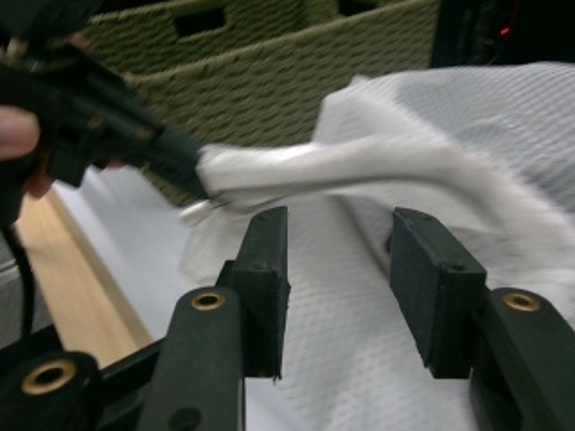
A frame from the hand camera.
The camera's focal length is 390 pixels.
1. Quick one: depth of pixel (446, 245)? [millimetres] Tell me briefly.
The depth of pixel (446, 245) is 81 mm.
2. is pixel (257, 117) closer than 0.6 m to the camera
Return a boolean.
True
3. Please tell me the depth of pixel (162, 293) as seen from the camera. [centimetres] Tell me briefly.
Looking through the camera, pixel (162, 293) is about 28.8 cm away.
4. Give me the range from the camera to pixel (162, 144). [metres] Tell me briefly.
Pixel (162, 144) appears at a camera distance of 0.204 m.
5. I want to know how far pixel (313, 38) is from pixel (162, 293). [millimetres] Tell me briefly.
Pixel (313, 38) and pixel (162, 293) are 268 mm apart.
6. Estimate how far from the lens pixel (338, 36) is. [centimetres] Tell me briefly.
Pixel (338, 36) is at a depth of 39.2 cm.
